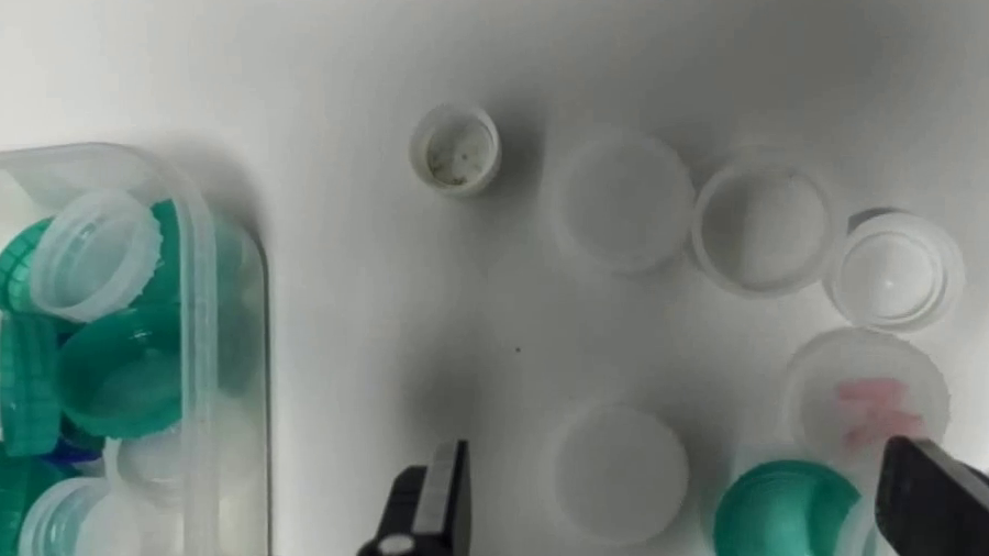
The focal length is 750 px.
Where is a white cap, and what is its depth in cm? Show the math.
Pixel: (93, 262)
Edge pixels: (57, 315), (134, 199)
Size in pixels = √((134 − 57)² + (315 − 199)²) = 139 px
True size ≈ 4.0 cm
Depth = focal length × true size / size in pixels = 750 × 4.0 / 139 = 21.6 cm
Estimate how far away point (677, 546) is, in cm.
21.2
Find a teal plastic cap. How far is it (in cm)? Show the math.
Pixel: (787, 503)
Edge pixels: (714, 523), (835, 544)
Size in pixels = √((835 − 714)² + (544 − 523)²) = 123 px
True size ≈ 3.1 cm
Depth = focal length × true size / size in pixels = 750 × 3.1 / 123 = 18.9 cm
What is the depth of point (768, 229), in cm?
21.2
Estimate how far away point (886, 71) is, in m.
0.210
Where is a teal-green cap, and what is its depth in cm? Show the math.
Pixel: (30, 412)
Edge pixels: (27, 314), (31, 454)
Size in pixels = √((31 − 27)² + (454 − 314)²) = 140 px
True size ≈ 3.8 cm
Depth = focal length × true size / size in pixels = 750 × 3.8 / 140 = 20.4 cm
